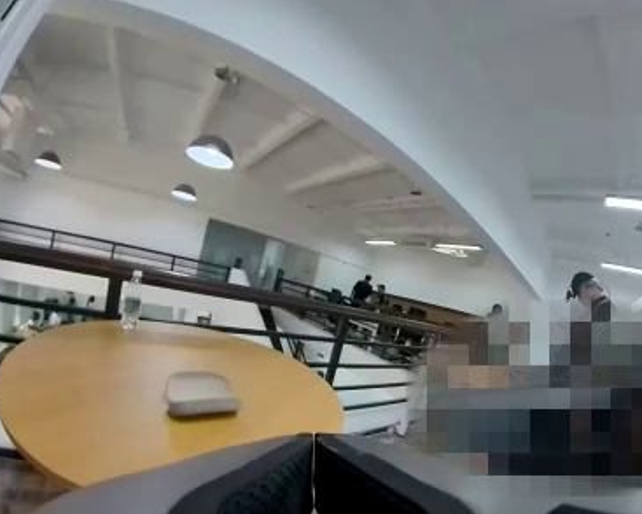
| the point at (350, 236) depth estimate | 7.80m |
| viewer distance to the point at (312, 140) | 4.76m |
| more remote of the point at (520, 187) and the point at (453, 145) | The point at (520, 187) |
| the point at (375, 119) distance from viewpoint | 1.67m |
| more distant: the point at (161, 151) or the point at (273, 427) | The point at (161, 151) |
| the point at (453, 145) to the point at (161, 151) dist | 5.68m |
